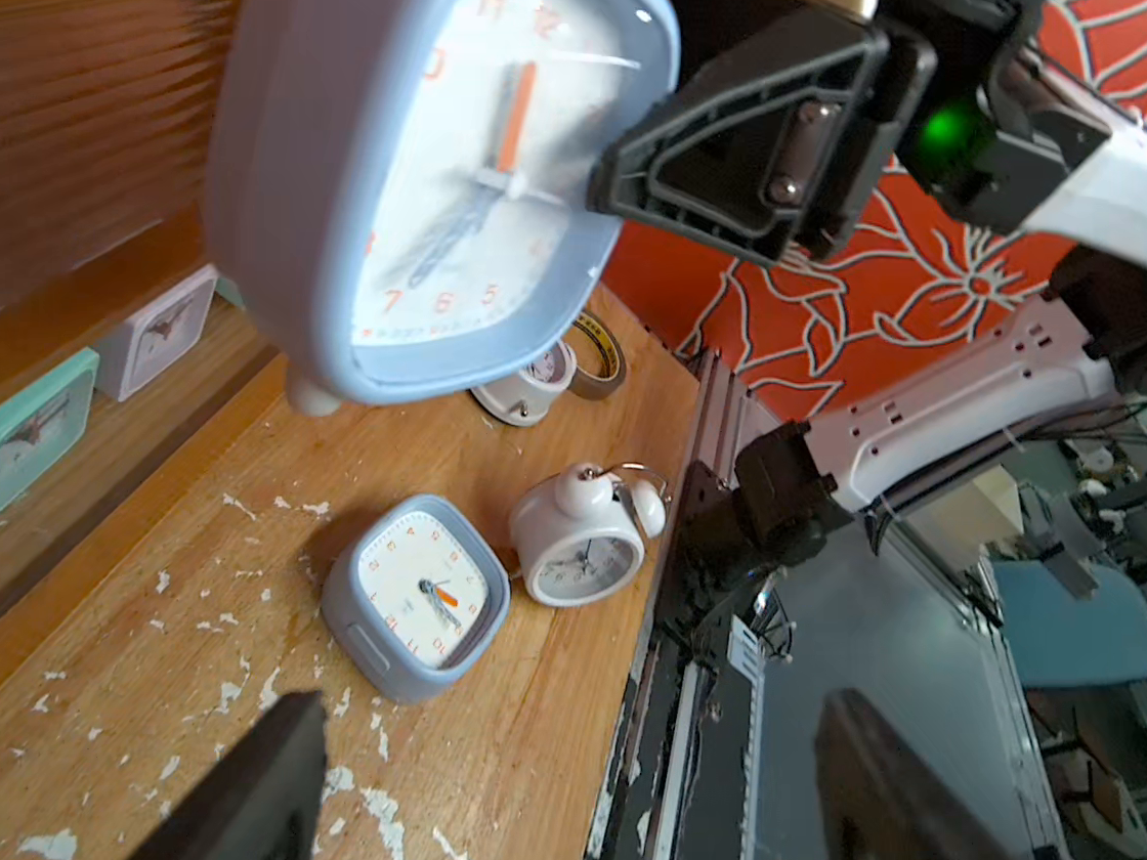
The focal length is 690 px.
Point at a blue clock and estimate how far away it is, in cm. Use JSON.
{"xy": [494, 20], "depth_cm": 13.0}
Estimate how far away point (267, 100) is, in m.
0.122
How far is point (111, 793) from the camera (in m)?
0.279
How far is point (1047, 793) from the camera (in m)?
0.773
